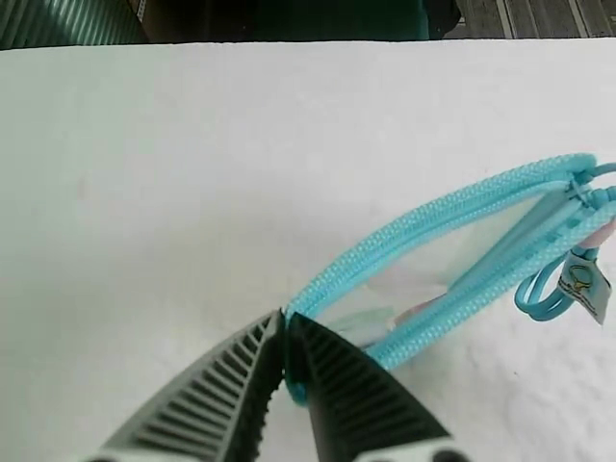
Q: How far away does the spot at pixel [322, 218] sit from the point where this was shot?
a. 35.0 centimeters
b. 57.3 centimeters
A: a. 35.0 centimeters
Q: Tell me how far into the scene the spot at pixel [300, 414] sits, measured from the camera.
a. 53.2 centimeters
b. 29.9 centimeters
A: b. 29.9 centimeters
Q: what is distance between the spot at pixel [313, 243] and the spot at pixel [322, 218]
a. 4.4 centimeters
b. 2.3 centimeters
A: b. 2.3 centimeters
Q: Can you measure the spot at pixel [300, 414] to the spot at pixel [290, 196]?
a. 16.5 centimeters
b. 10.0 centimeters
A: a. 16.5 centimeters
